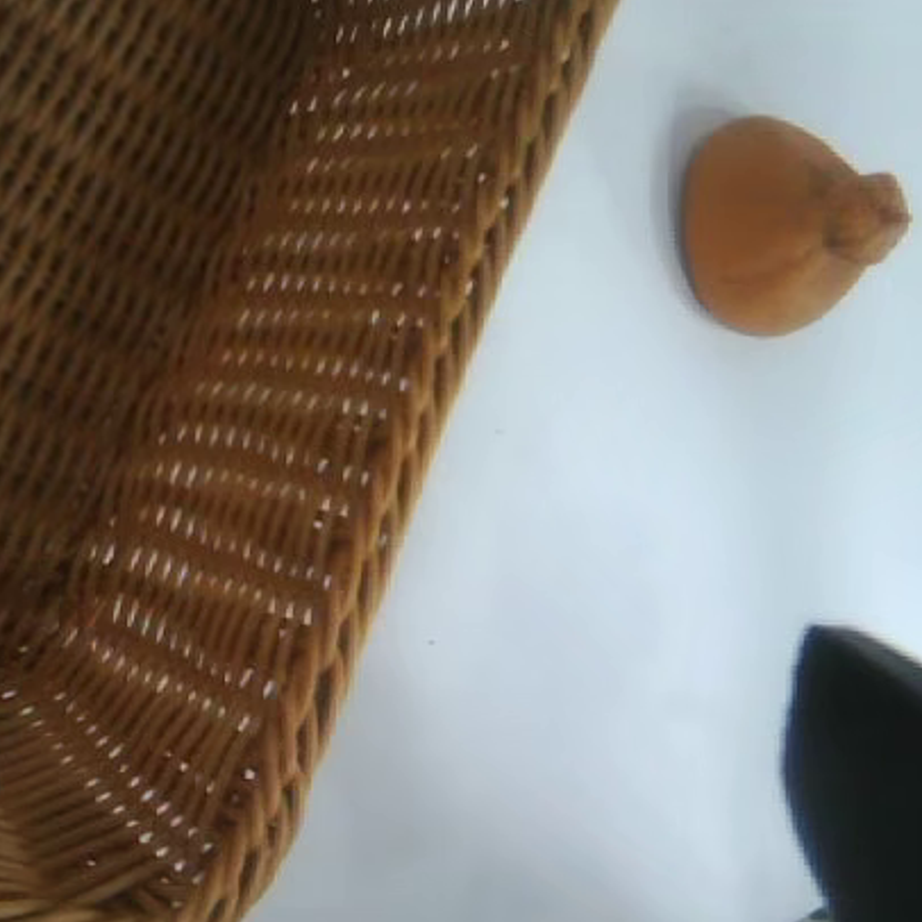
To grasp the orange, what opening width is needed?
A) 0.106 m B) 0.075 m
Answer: B)
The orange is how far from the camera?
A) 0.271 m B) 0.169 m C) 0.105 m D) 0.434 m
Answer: D)
